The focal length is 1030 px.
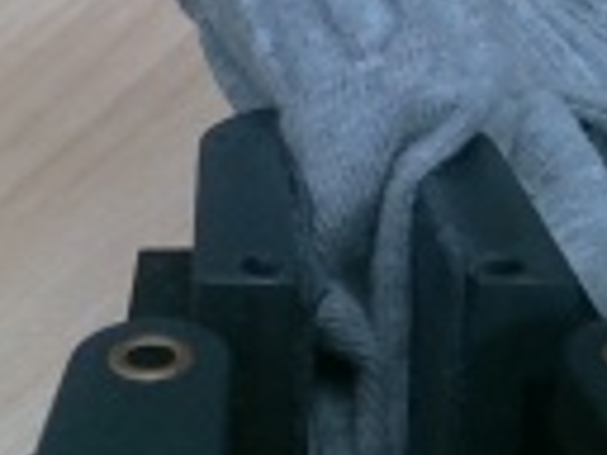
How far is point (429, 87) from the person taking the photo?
0.117m

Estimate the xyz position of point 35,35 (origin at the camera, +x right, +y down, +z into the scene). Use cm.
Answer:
(-7.7, -5.5, 28.8)

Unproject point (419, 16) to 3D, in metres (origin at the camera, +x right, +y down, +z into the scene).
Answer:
(0.014, -0.026, 0.127)

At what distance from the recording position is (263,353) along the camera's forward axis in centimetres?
8.3

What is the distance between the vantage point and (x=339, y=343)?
10.6cm

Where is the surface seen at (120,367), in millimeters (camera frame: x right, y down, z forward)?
(-13, 10, 73)

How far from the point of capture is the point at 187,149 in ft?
0.900

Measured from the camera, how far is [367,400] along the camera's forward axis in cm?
10.1

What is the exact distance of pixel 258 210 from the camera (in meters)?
0.094

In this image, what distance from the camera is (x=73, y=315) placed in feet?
0.832

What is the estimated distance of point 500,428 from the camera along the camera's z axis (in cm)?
8.4

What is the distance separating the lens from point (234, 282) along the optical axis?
0.269ft
